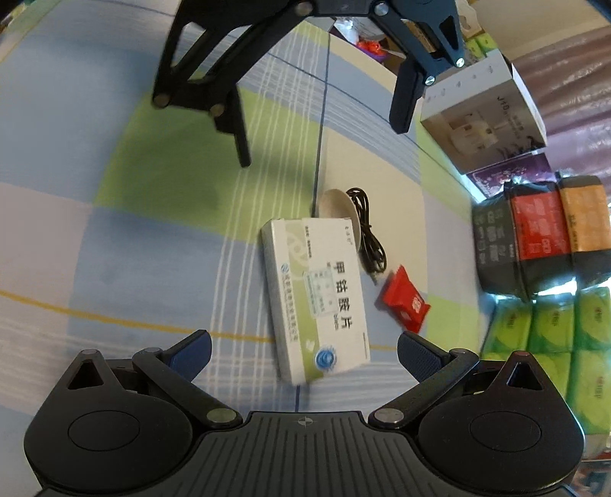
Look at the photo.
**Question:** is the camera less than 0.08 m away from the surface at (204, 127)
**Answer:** No.

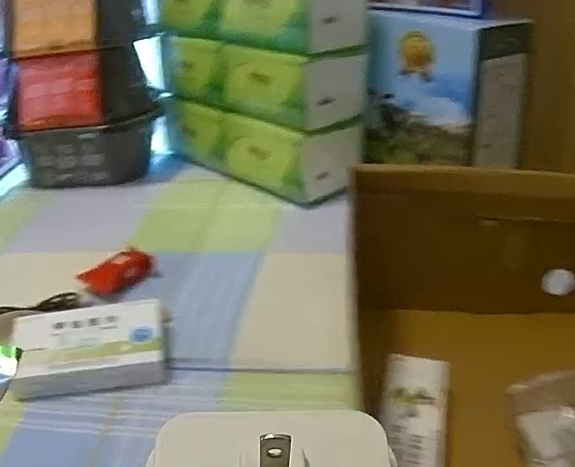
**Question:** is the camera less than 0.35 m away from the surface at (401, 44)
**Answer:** No.

